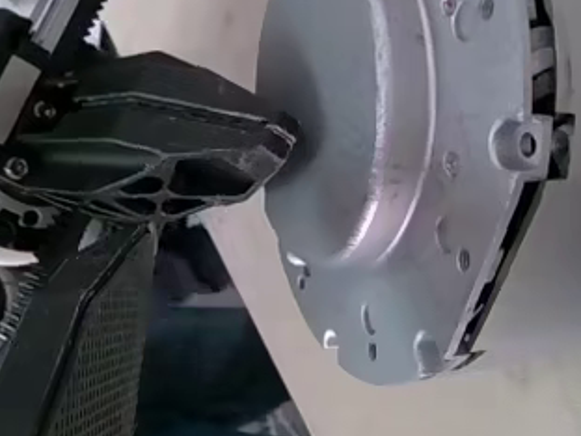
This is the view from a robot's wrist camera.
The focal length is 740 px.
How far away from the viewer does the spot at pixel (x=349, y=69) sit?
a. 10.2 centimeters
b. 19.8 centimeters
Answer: a. 10.2 centimeters
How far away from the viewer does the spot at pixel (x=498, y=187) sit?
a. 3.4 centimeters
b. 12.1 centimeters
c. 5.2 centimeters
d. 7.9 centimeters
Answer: d. 7.9 centimeters
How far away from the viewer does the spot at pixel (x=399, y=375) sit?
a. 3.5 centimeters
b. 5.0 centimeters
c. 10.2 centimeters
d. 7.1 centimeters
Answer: c. 10.2 centimeters
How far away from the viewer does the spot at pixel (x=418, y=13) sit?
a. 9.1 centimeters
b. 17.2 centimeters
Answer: a. 9.1 centimeters
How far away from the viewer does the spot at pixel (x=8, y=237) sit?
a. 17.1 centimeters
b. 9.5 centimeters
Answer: a. 17.1 centimeters
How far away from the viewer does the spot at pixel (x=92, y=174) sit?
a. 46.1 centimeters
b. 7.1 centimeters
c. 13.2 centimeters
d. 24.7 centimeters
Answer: c. 13.2 centimeters
